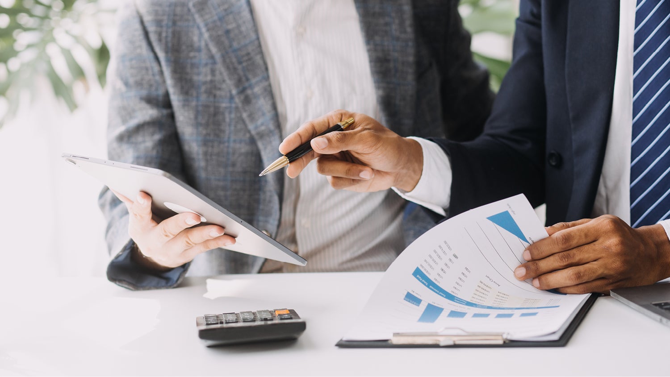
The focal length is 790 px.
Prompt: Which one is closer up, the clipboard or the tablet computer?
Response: the clipboard

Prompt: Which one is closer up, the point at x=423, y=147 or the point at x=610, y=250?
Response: the point at x=610, y=250

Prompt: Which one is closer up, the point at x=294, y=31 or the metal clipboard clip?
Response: the metal clipboard clip

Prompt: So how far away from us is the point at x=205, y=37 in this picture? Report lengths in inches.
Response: about 47.6 inches

